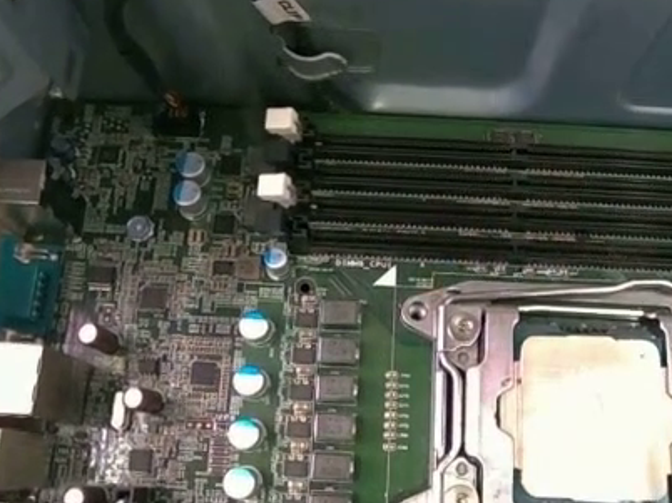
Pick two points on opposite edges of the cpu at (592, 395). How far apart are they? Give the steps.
Actual span ≈ 4.4 cm
Endpoints: (582, 499), (598, 336)
Span in pixels = √((598 - 582)² + (499 - 336)²) = 164 px
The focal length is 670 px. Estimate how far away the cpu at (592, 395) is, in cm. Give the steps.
Distance = focal length · actual span / span in pixels = 670 · 4.4 / 164 = 18.0 cm
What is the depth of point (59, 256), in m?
0.192
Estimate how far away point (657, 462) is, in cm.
17.5
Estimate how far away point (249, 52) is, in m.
0.182
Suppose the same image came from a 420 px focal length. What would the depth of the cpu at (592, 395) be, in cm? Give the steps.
Distance = focal length · actual span / span in pixels = 420 · 4.4 / 164 = 11.3 cm
